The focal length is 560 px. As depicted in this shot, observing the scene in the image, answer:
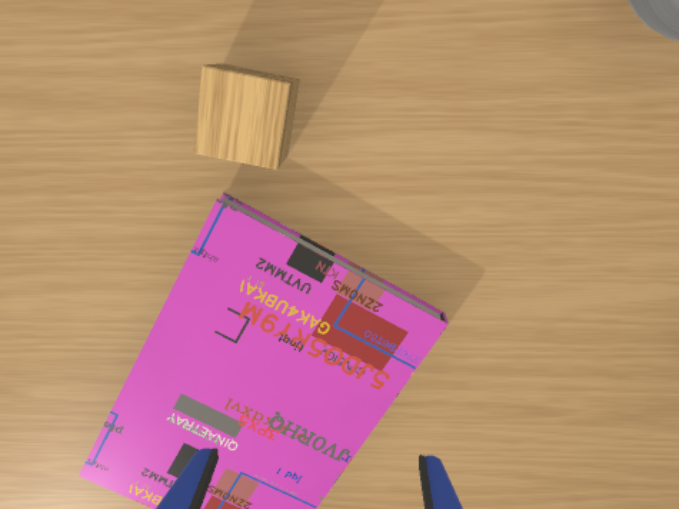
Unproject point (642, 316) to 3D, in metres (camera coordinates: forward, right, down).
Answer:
(0.297, 0.162, 0.033)

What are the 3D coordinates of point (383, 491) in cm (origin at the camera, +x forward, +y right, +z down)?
(34.4, 2.7, 14.6)

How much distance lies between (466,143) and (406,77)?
43mm

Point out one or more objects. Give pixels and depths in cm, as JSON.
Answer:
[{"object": "book", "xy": [260, 378], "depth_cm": 30.4}, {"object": "cube", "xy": [245, 115], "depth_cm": 23.5}]

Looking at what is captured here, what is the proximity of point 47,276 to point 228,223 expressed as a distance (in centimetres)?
11.0

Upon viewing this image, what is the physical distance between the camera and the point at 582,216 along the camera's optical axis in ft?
0.92

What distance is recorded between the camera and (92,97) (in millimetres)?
271

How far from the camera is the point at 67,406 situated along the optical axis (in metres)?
0.33

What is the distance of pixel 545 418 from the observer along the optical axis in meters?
0.32

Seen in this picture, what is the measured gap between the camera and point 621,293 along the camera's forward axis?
0.29 metres

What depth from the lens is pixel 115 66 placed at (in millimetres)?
266

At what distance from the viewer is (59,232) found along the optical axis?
0.30 m

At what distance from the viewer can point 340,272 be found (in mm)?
281
